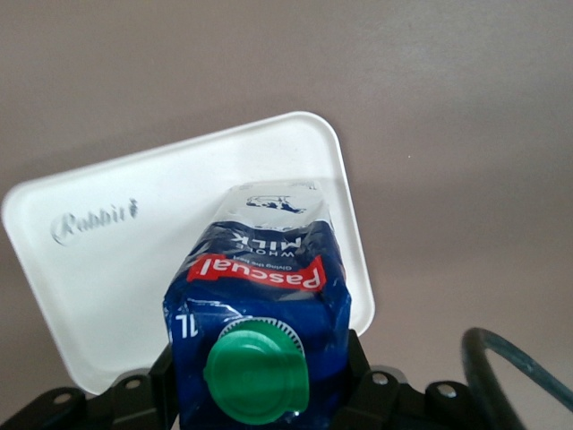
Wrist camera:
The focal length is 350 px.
Let me know whether the spot at x=22, y=386 is farther from the camera than 70 cm. Return JSON.
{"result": false}
how far is it the carton at x=260, y=313 to the tray at x=117, y=270
(Unit: centimetres) Return JSON.
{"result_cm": 25.6}
The spot at x=425, y=195 is it farther from camera than the carton at x=260, y=313? Return JSON.
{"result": true}
From where the camera is, is the spot at x=256, y=221 the more distant one compared to the spot at x=118, y=76? Return JSON.
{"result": false}
